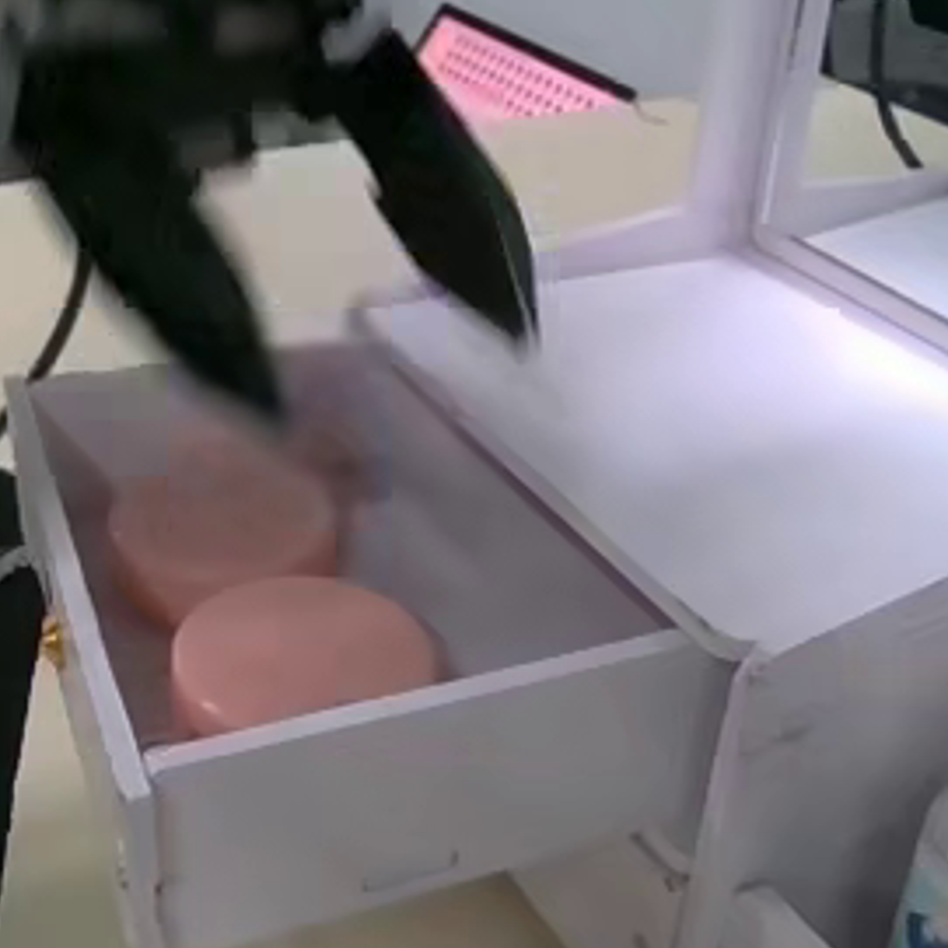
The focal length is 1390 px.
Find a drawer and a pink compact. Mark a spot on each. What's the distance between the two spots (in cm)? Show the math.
Drawer: at (568, 736), depth ≈ 23.5 cm
Pink compact: at (271, 652), depth ≈ 27.2 cm
Gap across the image ≈ 5.4 cm
Depth gap = 27.2 - 23.5 = 3.7 cm
Distance = √(gap across the image² + depth gap²) = √(5.4² + 3.7²) = 6.5 cm
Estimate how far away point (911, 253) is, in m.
0.363
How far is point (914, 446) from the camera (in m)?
0.293
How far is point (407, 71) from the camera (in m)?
0.288
